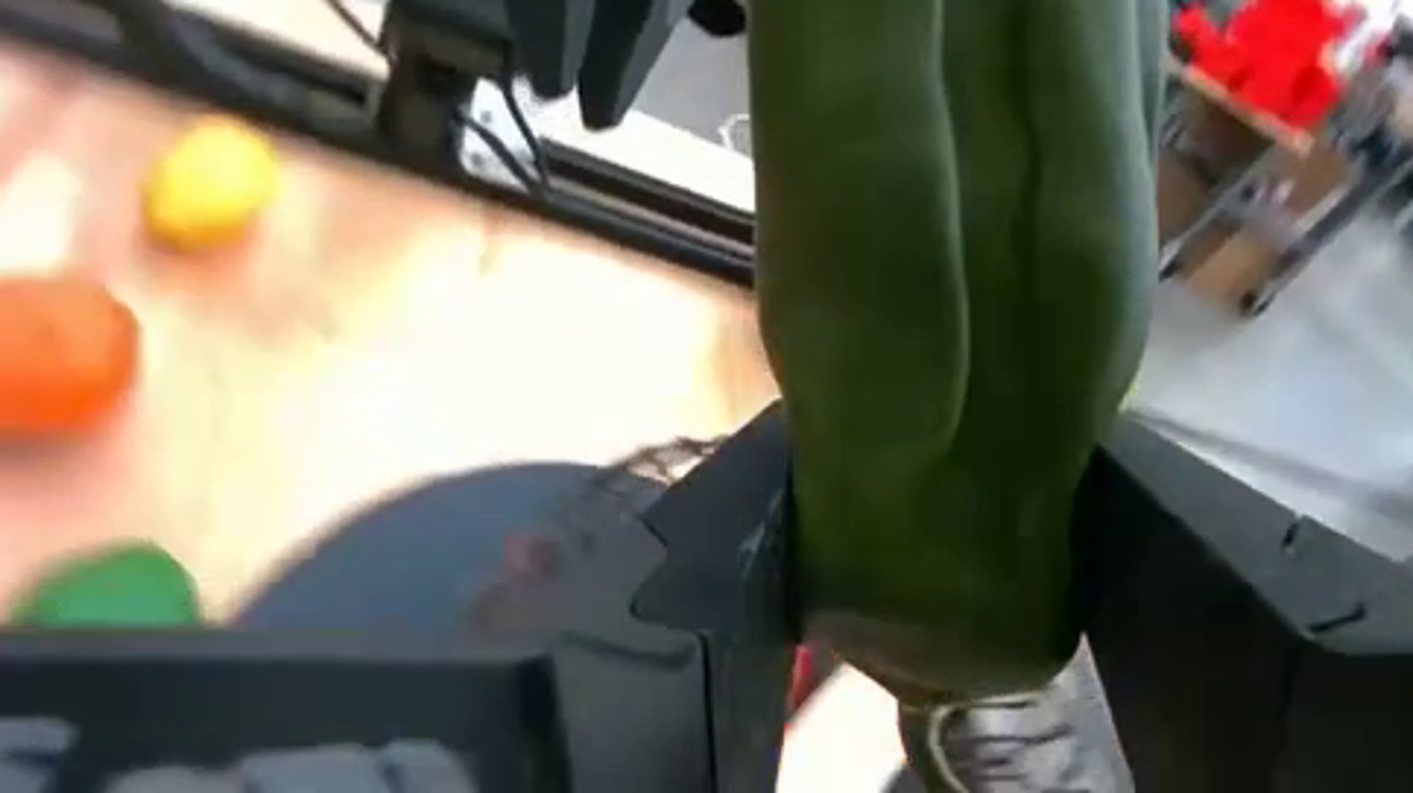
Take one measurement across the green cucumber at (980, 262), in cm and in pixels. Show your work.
Real span ≈ 3.5 cm
Edges: (756, 253), (1153, 269)
Span in pixels = √((1153 − 756)² + (269 − 253)²) = 397 px
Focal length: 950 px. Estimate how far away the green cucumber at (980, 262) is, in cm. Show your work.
Depth = focal length × real span ÷ span in pixels = 950 × 3.5 ÷ 397 = 8.4 cm
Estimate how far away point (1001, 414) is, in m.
0.085
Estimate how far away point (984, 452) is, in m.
0.085
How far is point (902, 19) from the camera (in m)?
0.077
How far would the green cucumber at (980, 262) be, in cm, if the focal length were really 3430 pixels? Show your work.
Depth = focal length × real span ÷ span in pixels = 3430 × 3.5 ÷ 397 = 30.2 cm
